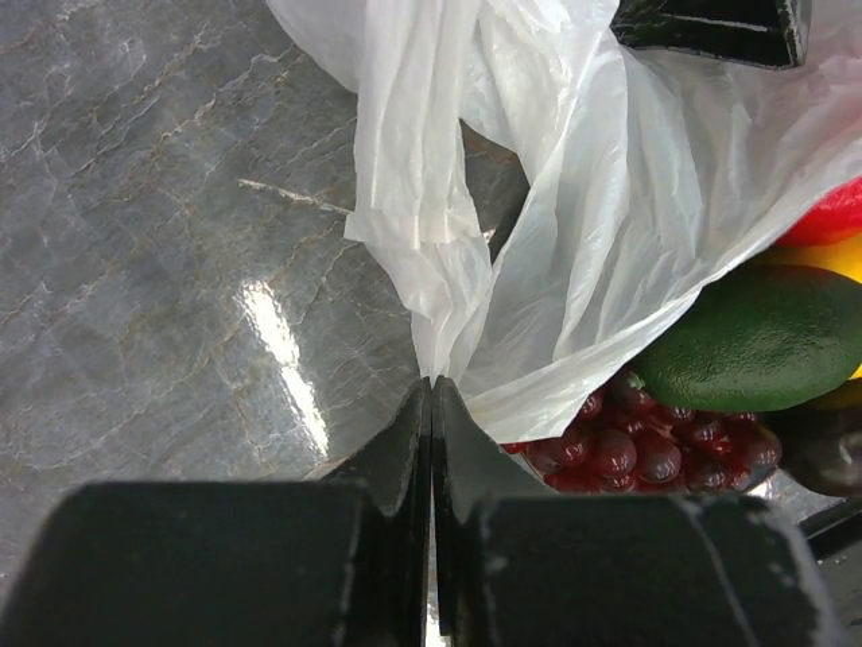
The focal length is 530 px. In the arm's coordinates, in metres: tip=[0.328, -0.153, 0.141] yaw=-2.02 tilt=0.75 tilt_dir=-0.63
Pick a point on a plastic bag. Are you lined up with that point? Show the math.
Plastic bag: pixel (668, 162)
Going straight down, the gripper lands at: (395, 325)
Error right in the picture ≈ 0.090 m
Error up in the picture ≈ 0.070 m
Picture right, in the arm's axes = (cos(yaw), sin(yaw)) = (cos(-2.02), sin(-2.02)) = (-0.434, -0.901)
Picture up, in the arm's axes = (-sin(yaw), cos(yaw)) = (0.901, -0.434)
Move = error right × picture right + error up × picture up = 0.090 × (-0.434, -0.901) + 0.070 × (0.901, -0.434) = (0.024, -0.111) m
New position = tip + move = (0.328, -0.153) + (0.024, -0.111) = (0.352, -0.264) m
Length of the move = √(0.024² + (-0.111)²) = 0.114 m
Lined up (within 0.02 m)? 0.114 ≥ 0.02, so no
